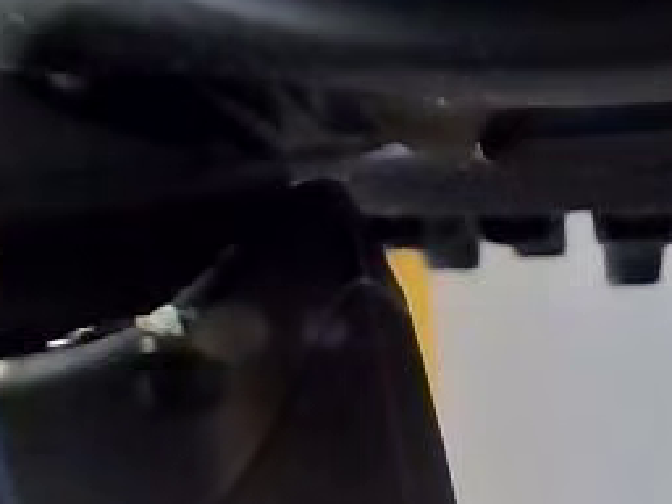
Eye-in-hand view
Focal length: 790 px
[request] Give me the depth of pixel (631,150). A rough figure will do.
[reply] The scene depth at pixel (631,150) is 0.07 metres.
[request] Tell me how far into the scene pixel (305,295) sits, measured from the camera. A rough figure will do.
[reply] Pixel (305,295) sits 0.07 metres from the camera.
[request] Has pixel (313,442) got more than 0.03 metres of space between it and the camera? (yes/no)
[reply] yes
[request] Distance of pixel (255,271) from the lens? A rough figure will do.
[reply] Relative to the camera, pixel (255,271) sits at a depth of 0.06 metres.
